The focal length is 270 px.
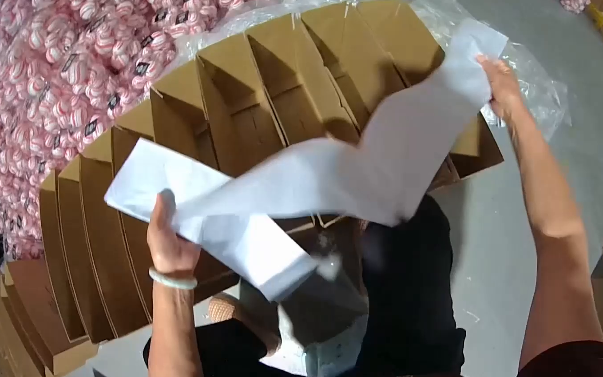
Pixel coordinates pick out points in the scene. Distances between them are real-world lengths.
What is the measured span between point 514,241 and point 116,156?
1.227 m

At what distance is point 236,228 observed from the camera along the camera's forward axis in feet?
1.475

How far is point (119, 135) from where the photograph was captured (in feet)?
2.029

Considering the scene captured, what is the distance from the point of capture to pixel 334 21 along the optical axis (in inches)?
27.27

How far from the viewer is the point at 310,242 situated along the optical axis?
2.528 feet

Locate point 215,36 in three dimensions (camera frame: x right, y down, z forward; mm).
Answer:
(-314, -533, 813)

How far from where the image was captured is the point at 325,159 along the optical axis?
329mm

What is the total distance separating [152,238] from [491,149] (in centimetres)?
66.6

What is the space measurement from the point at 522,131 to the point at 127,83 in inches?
42.26

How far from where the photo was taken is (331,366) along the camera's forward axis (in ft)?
1.793

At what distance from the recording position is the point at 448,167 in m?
0.492

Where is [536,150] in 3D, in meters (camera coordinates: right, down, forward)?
(0.312, -0.063, 0.265)

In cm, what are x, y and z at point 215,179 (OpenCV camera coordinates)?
(-12.9, -1.5, 39.6)

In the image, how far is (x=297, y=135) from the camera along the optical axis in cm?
82.4

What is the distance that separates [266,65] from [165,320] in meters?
0.704

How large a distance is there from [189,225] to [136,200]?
95mm

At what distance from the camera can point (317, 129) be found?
84.2cm
